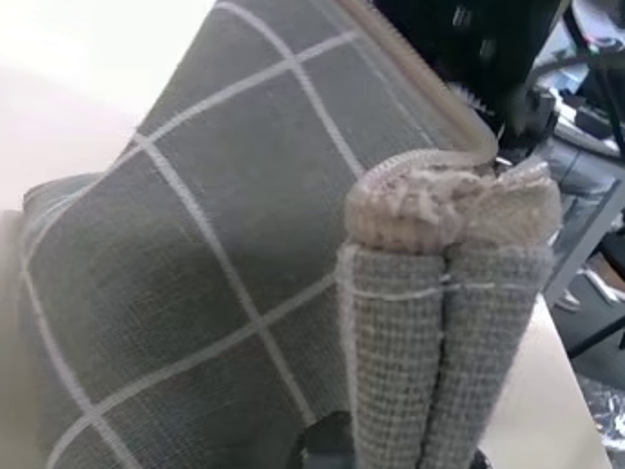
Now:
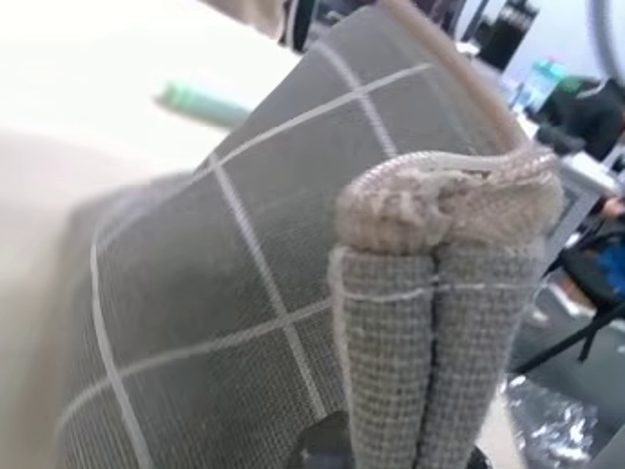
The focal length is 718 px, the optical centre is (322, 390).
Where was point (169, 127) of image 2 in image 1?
hidden
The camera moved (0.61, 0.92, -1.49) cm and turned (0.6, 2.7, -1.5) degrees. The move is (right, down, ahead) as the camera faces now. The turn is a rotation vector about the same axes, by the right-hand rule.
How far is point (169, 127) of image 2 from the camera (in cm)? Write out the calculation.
Same point in image 1: hidden, so can't triangulate
Estimated depth ≈ 40.0 cm
